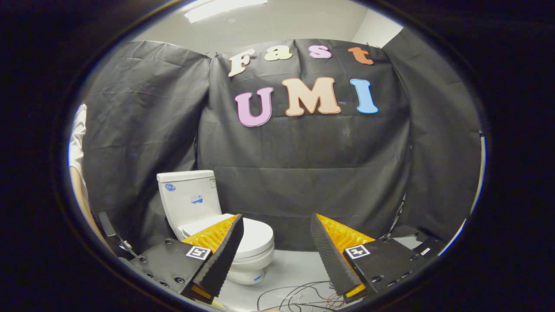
### What's the camera depth reading for the spot at pixel (241, 128)?
Close to 933 millimetres.

### What's the z-distance of the spot at pixel (178, 175) from the camera?
Close to 572 millimetres.

### distance from camera to the spot at pixel (324, 210)?
Roughly 827 millimetres.

